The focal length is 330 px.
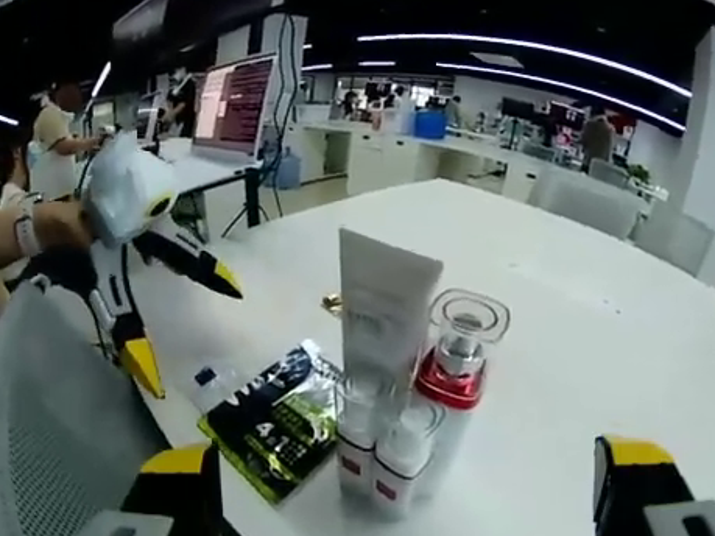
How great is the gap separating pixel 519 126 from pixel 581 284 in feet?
14.643

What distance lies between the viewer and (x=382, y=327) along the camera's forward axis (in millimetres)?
171

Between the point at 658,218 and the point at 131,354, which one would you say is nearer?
the point at 131,354

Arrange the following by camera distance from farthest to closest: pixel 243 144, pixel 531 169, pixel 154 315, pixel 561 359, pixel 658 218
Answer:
1. pixel 531 169
2. pixel 658 218
3. pixel 243 144
4. pixel 154 315
5. pixel 561 359

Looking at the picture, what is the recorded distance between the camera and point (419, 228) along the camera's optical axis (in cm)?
70.4

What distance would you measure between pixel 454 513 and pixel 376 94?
564.9 cm

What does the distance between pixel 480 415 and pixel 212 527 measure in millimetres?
279

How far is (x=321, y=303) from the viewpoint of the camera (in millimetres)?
440

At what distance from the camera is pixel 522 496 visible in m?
0.194

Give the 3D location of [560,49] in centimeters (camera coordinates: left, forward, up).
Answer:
(-257.9, 313.4, 315.1)

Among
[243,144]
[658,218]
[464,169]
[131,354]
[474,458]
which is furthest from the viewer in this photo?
[464,169]

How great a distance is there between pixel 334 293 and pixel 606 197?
45.71 inches

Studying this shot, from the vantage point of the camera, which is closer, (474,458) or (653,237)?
(474,458)

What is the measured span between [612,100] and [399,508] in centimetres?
571.0

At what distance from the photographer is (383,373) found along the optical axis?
17.3 cm

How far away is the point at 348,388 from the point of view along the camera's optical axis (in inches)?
6.43

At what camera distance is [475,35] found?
12.231 ft

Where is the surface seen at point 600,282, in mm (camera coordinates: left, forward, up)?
(-486, 531, -19)

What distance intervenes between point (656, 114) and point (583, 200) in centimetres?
452.6

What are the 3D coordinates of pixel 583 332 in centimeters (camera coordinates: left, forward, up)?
(-32.6, 38.8, -8.9)

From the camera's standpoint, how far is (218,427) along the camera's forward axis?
255mm

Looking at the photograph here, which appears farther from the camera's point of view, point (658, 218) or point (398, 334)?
point (658, 218)

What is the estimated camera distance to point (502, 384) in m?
0.311
